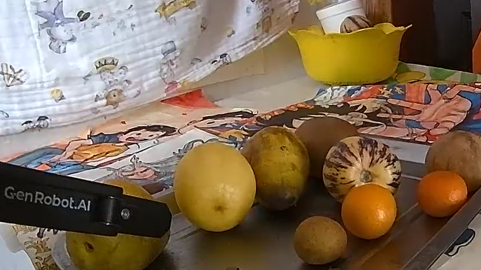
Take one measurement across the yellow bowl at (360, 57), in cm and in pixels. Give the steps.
True span ~ 16.9 cm
Edges: (301, 57), (399, 52)
Span in pixels = sqrt((399 - 301)**2 + (57 - 52)**2) = 98 px
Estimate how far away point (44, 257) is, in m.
0.237
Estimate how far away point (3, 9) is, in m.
0.393
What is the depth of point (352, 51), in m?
0.660
